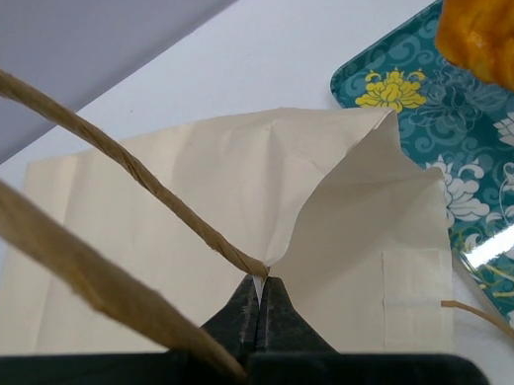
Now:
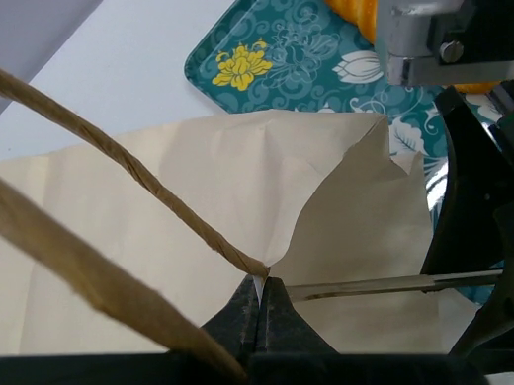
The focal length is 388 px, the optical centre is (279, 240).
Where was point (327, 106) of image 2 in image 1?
[477, 163]
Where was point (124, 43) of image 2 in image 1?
[271, 35]
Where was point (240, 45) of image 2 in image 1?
[396, 71]
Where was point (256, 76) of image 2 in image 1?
[405, 108]
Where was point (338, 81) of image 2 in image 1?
[497, 139]
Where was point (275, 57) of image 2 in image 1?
[431, 94]
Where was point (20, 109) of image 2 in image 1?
[151, 74]
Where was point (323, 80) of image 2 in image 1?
[479, 133]
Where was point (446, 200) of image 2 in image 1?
moved
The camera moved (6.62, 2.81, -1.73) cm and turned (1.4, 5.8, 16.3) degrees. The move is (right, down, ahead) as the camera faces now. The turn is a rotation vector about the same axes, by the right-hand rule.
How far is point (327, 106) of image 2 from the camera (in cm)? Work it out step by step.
Match in image 1: (477, 163)
Lens distortion: small
Corrected for the turn = (477, 163) rotated by (-1.4, -5.8, -16.3) degrees = (403, 131)
Disparity in x = 403 - 327 = 76 px
Pixels from centre = 403 - 279 = 124 px
Depth = (focal length * move right - pixels from centre * move ahead) / disparity = (388 * 6.62 - 124 * (-1.73)) / 76 = (2568.56 - (-214.52)) / 76 = 2783.08 / 76 = 36.6 cm
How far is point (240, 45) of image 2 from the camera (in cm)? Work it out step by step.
Match in image 1: (396, 71)
Lens distortion: small
Corrected for the turn = (396, 71) rotated by (-1.4, -5.8, -16.3) degrees = (305, 65)
Disparity in x = 305 - 240 = 65 px
Pixels from centre = 305 - 279 = 26 px
Depth = (focal length * move right - pixels from centre * move ahead) / disparity = (388 * 6.62 - 26 * (-1.73)) / 65 = (2568.56 - (-44.98)) / 65 = 2613.54 / 65 = 40.2 cm
